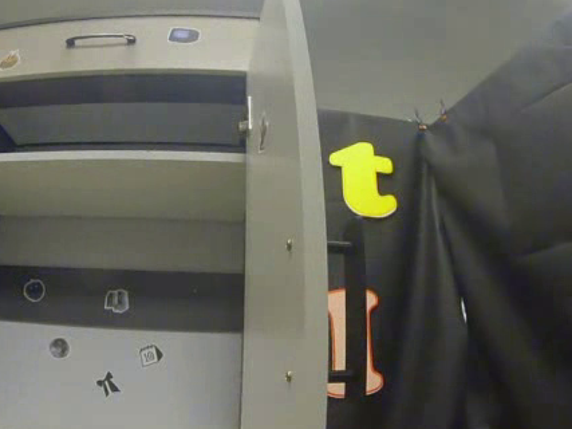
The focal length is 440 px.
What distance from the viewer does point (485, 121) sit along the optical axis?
3.678 feet

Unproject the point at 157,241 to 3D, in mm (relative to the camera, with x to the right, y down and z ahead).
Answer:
(-233, 54, 755)

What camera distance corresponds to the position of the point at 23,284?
26.33 inches

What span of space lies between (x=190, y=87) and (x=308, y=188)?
18.28 inches

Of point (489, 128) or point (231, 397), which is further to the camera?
point (489, 128)

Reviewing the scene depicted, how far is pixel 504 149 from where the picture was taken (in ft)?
3.384

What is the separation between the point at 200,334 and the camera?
0.705 m

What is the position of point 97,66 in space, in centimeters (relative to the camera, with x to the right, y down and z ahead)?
(-28.2, -27.7, 59.5)

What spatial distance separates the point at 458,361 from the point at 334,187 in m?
0.674

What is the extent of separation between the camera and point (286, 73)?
346 mm

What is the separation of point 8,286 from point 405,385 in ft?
3.344

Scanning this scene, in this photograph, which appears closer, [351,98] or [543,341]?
[543,341]

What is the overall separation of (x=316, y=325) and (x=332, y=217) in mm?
992

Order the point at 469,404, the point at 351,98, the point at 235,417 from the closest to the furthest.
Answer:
1. the point at 235,417
2. the point at 469,404
3. the point at 351,98

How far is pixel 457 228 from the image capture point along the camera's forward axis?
1.201 m

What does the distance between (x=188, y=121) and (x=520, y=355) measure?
3.072 ft

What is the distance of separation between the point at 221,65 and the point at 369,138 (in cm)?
83.5

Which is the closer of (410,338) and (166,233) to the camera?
(166,233)

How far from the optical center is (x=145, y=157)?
56.2 cm

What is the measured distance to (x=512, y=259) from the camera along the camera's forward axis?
0.949m

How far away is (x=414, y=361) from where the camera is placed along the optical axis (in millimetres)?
1098

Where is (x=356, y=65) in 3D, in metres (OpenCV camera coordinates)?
(0.279, -0.631, 1.497)

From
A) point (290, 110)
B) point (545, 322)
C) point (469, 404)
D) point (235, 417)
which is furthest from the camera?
point (469, 404)
